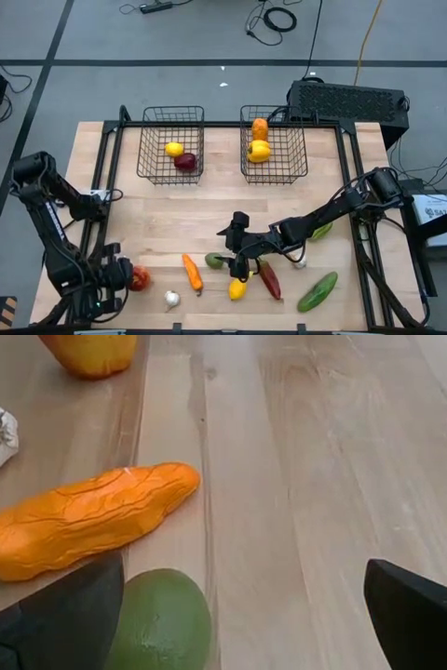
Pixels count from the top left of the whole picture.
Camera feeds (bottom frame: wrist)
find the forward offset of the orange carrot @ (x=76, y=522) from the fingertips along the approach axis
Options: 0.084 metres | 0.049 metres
0.084 metres
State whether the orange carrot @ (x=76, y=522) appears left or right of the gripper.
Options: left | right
left
